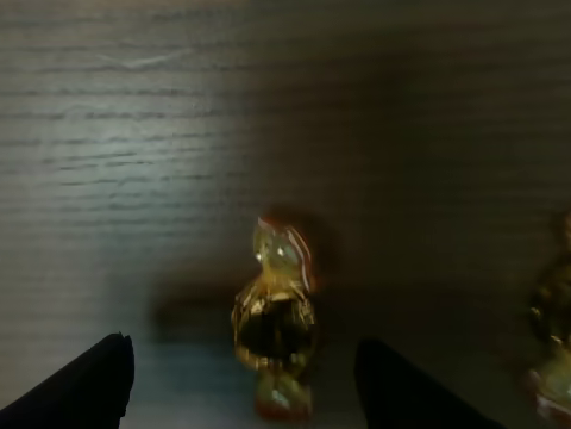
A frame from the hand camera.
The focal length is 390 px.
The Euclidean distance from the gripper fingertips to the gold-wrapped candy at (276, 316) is 0.9 centimeters.
